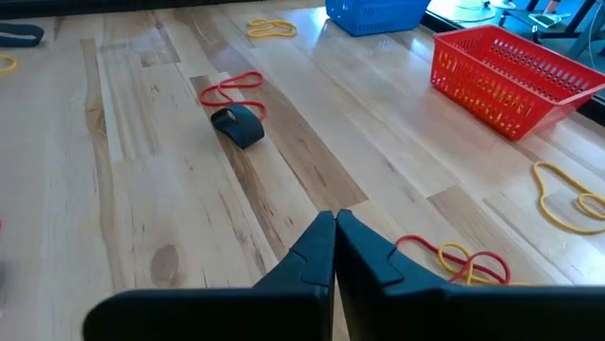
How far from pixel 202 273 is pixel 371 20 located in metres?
0.42

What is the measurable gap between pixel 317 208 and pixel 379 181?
0.06m

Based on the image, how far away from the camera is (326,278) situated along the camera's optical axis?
0.06 metres

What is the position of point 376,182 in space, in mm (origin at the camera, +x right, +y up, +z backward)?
(57, -10, -260)

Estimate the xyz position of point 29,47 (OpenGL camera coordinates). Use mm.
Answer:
(-333, 146, -363)

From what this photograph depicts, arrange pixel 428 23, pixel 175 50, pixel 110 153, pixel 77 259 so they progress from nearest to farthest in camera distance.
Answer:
pixel 77 259
pixel 110 153
pixel 175 50
pixel 428 23

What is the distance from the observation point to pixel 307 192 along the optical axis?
0.802 ft

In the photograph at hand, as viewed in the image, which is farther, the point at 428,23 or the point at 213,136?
the point at 428,23

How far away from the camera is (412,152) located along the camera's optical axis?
291 millimetres

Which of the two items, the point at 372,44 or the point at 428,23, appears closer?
the point at 372,44

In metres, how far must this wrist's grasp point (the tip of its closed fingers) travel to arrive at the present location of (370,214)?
0.13

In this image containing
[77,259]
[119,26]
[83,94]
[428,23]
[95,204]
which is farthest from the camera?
[428,23]

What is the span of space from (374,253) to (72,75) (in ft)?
1.30

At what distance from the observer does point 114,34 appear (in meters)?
0.41

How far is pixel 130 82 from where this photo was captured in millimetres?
330

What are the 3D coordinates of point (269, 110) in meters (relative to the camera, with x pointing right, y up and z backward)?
(-0.040, 0.062, -0.318)

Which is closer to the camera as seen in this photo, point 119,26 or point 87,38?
point 87,38

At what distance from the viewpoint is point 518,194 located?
26.5cm

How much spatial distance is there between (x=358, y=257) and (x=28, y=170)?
0.28m

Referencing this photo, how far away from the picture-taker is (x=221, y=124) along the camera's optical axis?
0.28 meters

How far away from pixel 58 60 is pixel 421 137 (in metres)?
0.41

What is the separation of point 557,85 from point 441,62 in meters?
0.13

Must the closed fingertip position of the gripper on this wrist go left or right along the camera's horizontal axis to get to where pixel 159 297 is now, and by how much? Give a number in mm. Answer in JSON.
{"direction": "left", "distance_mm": 27}

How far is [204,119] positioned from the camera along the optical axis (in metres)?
0.30

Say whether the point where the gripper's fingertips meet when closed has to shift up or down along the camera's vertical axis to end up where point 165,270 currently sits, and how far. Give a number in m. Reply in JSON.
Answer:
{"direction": "down", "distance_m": 0.043}

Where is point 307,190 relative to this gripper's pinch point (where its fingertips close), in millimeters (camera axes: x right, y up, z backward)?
(-11, 2, -137)

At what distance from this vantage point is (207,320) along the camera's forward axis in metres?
0.04
